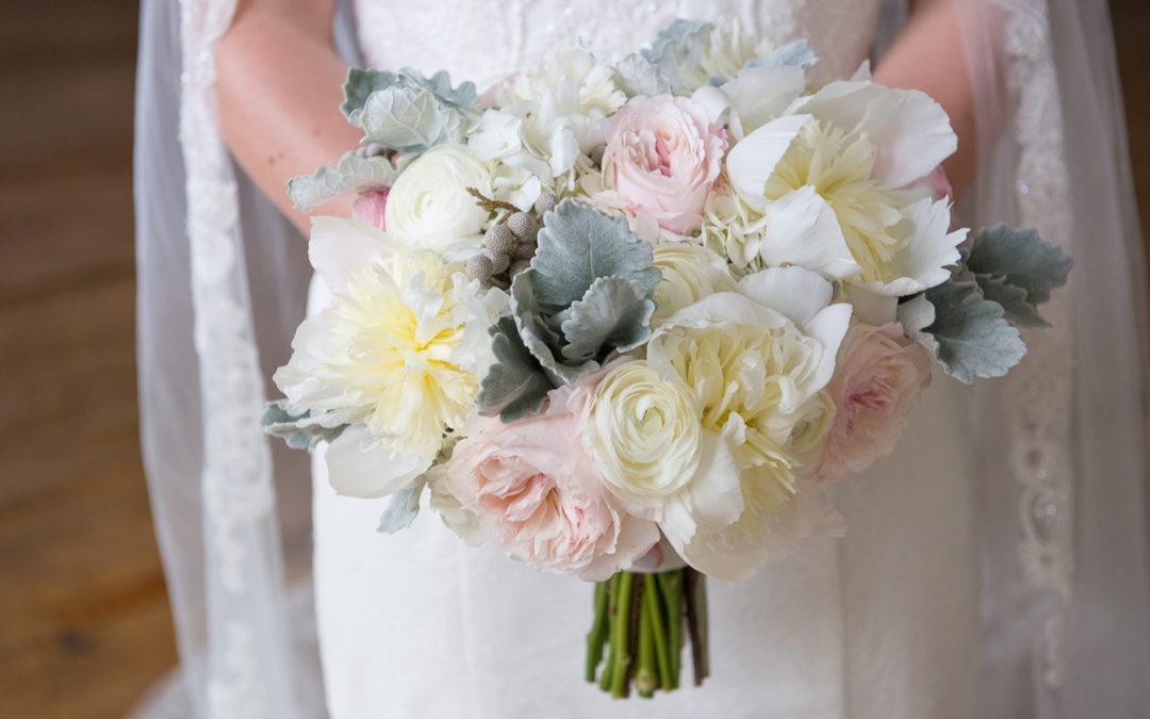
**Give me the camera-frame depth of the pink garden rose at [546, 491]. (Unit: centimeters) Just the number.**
68.1

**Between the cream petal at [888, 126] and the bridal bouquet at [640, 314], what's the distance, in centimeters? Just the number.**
14.9

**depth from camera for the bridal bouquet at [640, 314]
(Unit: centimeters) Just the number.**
64.7

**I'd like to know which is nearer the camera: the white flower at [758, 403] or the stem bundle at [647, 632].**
white flower

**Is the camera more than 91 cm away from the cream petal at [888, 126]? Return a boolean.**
false

